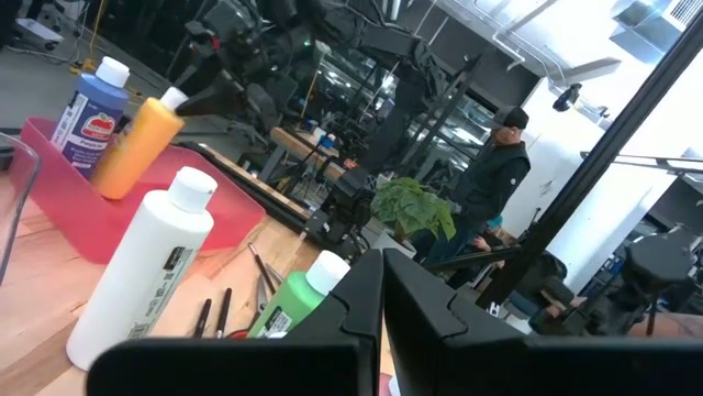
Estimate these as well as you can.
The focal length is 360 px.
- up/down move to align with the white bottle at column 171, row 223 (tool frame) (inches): 1.5 down
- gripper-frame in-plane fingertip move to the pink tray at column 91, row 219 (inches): 10.3 to the left / 3.0 down
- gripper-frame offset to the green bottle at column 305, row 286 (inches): 1.8 to the left / 3.5 down / 4.8 forward
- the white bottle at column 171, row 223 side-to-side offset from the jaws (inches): 5.2 to the left
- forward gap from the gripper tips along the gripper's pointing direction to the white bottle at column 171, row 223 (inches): 4.6
